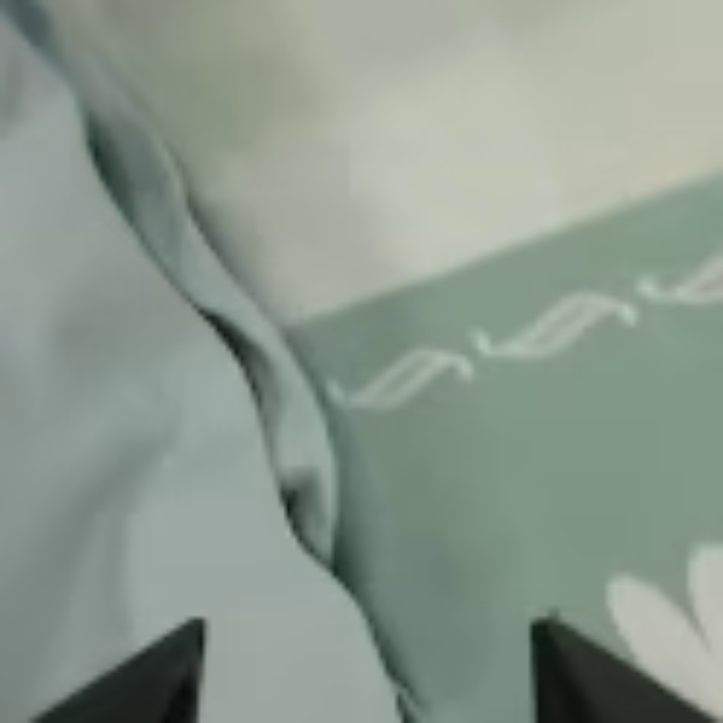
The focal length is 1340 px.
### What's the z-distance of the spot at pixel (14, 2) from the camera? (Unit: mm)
303 mm

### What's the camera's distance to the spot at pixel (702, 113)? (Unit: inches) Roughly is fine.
10 in

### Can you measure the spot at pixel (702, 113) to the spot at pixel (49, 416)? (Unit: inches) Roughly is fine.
7 in

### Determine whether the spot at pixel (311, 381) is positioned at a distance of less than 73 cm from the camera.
yes

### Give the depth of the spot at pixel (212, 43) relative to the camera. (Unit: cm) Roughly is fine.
29 cm

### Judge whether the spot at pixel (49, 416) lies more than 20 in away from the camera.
no

